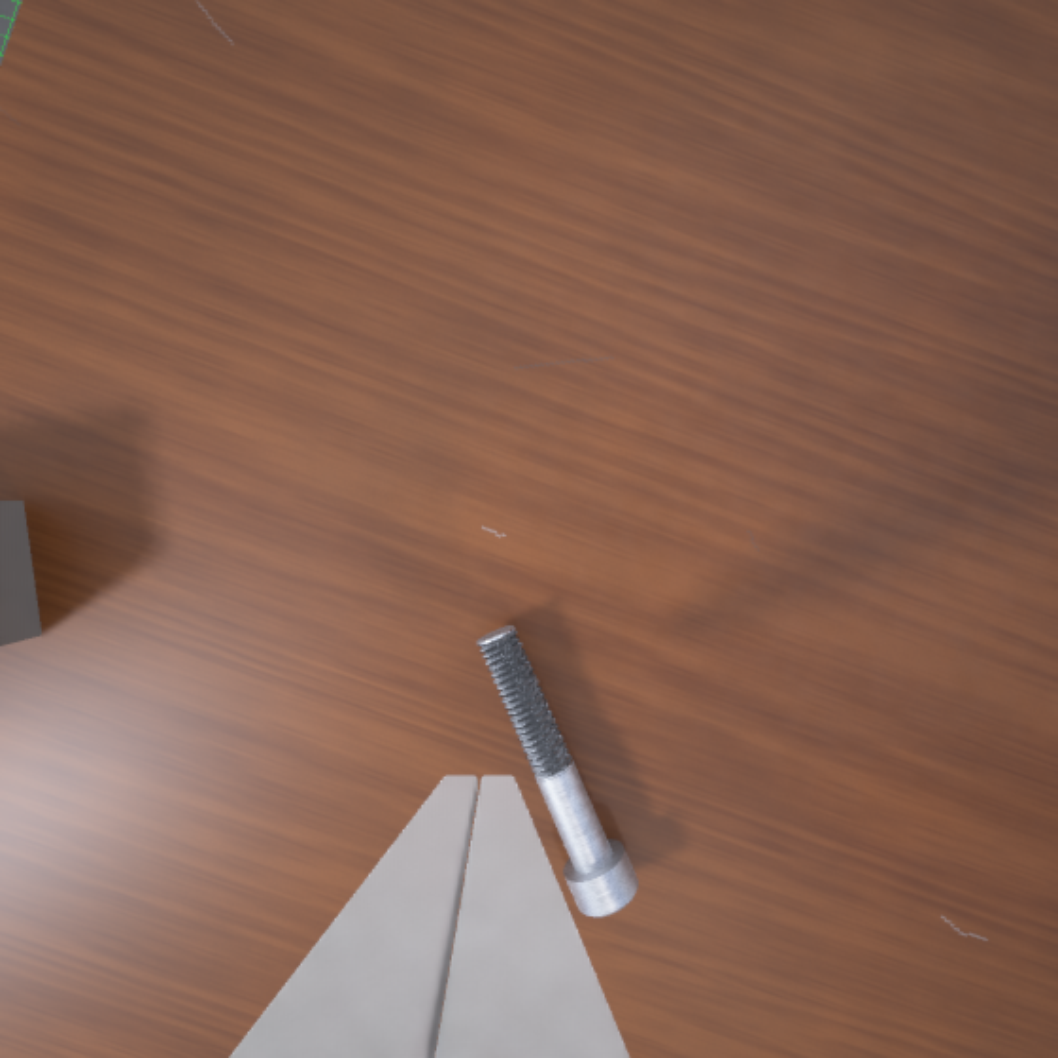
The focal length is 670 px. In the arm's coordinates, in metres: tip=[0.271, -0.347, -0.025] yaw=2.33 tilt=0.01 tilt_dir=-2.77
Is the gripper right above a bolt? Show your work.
Bolt: pixel (592, 856)
Going straight down, the gripper lands at: (490, 719)
Error right in the image ~ 0.028 m
Error up in the image ~ -0.033 m
Image right, in the arm's axes = (cos(yaw), sin(yaw)) = (cos(2.33), sin(2.33)) = (-0.688, 0.725)
Image up, in the arm's axes = (-sin(yaw), cos(yaw)) = (-0.725, -0.688)
Move = error right * image right + error up * image up = 0.028 * (-0.688, 0.725) + (-0.033) * (-0.725, -0.688) = (0.005, 0.043) m
New position = tip + move = (0.271, -0.347) + (0.005, 0.043) = (0.276, -0.304) m
Length of the move = sqrt(0.005**2 + 0.043**2) = 0.043 m
Lined up (within 0.02 m)? 0.043 >= 0.02, so no
